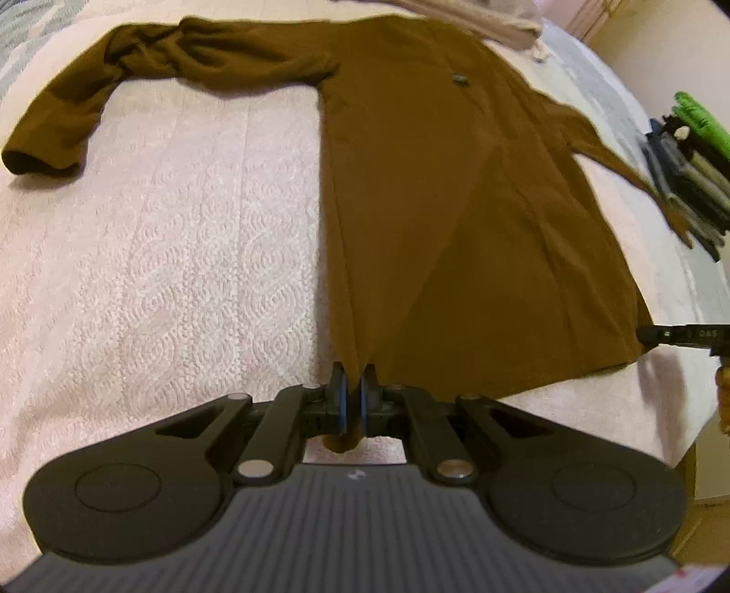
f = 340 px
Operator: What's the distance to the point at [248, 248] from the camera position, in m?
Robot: about 0.207 meters
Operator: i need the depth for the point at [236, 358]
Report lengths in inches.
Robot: about 7.1 inches
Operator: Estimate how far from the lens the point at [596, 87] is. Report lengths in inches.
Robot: about 26.5 inches
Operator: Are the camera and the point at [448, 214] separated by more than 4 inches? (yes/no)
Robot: yes
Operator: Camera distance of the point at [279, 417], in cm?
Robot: about 8.4 centimeters
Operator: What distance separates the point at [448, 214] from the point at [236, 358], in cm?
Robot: about 17.3 centimeters
